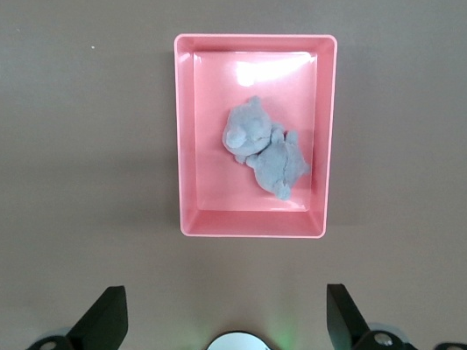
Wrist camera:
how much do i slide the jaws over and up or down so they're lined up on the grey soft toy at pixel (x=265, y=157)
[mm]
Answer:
42 right, then 27 up
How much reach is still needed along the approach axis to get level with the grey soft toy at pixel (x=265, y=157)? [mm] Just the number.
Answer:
428
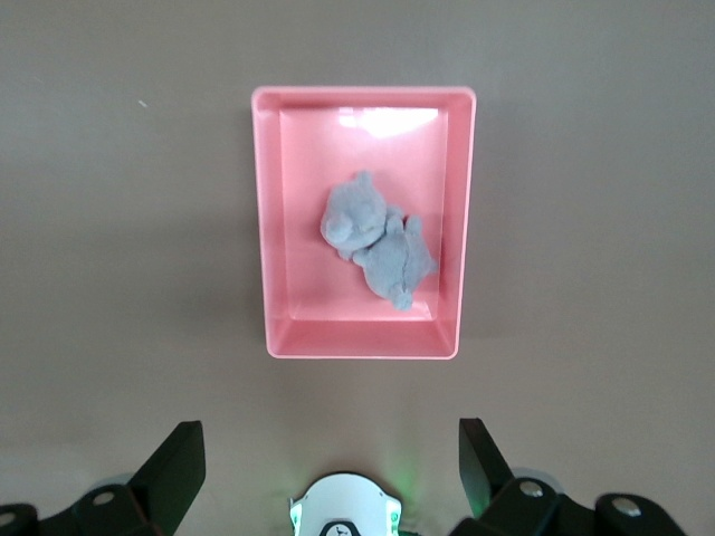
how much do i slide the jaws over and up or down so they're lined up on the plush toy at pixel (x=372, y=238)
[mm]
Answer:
30 right, then 54 up
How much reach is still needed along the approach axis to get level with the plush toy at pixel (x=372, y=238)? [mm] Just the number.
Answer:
393
